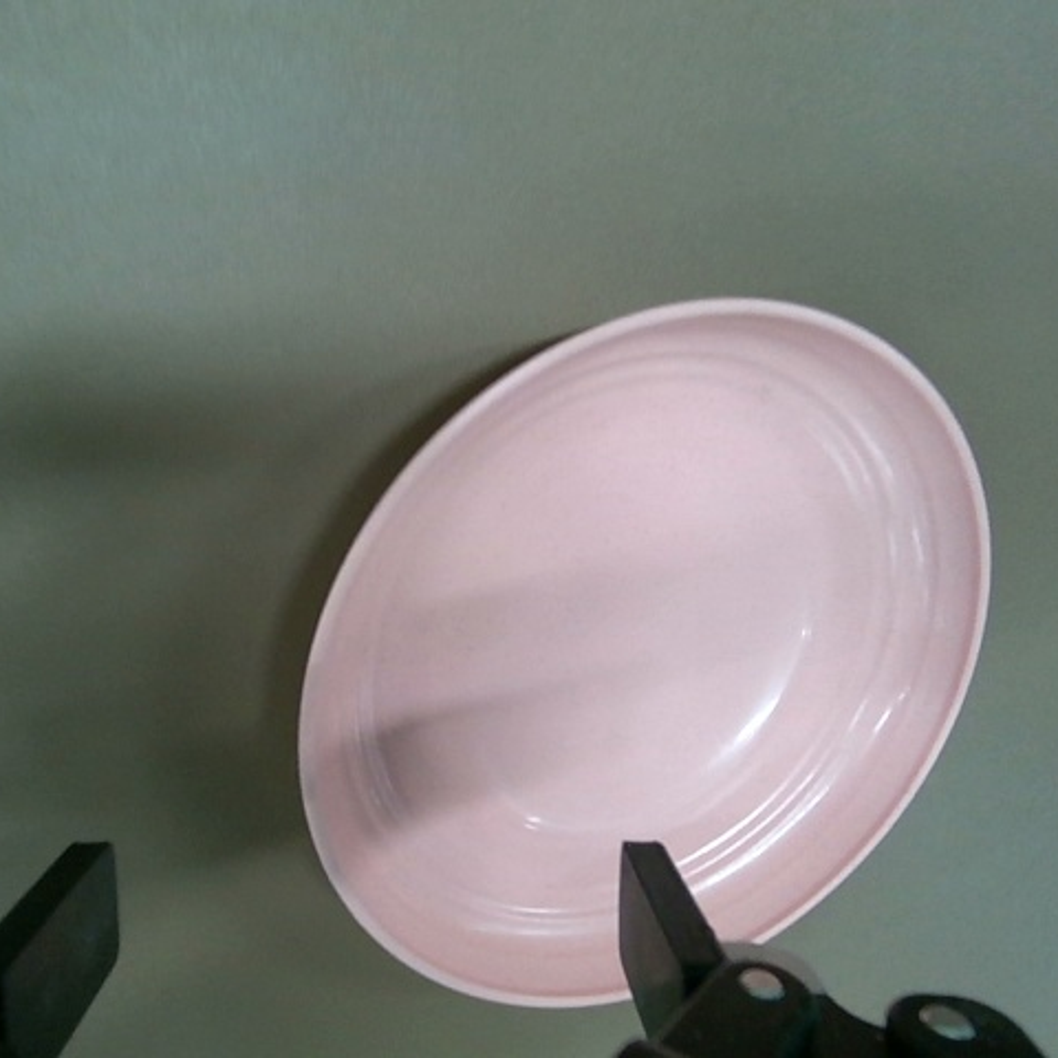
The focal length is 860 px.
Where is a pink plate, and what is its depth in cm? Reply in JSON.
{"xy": [664, 600], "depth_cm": 23.4}
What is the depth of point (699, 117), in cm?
19.8
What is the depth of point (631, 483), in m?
0.219
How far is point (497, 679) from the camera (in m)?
0.225
